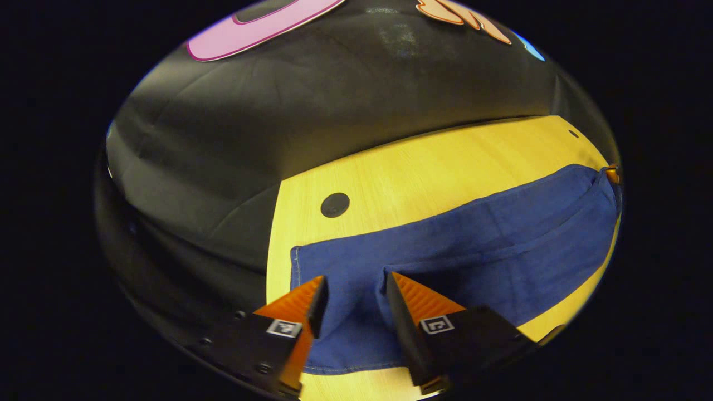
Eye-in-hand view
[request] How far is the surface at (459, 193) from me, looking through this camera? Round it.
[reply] approx. 9in
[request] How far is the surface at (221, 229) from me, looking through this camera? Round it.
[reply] approx. 17in
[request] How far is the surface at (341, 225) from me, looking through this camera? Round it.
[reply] approx. 10in
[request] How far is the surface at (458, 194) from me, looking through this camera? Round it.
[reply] approx. 9in
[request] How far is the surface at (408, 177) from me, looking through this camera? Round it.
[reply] approx. 11in
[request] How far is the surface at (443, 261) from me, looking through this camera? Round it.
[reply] approx. 7in
